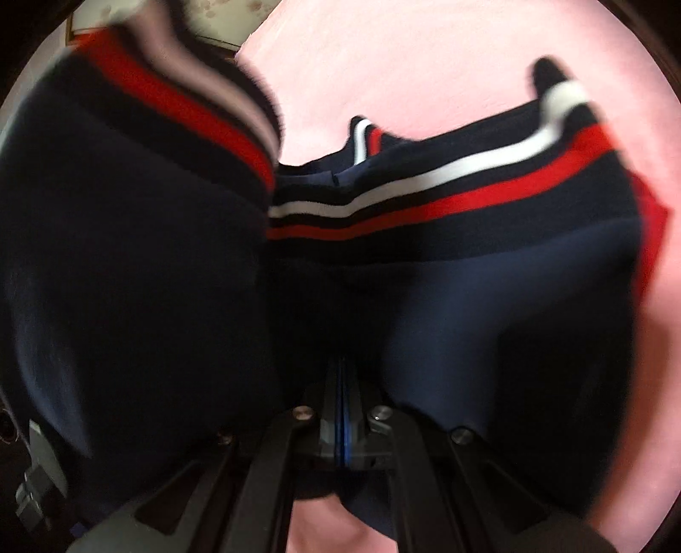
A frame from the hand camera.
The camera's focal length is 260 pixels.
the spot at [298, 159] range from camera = 175 millimetres
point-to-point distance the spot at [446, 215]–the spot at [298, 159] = 134 millimetres
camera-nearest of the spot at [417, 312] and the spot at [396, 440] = The spot at [396, 440]
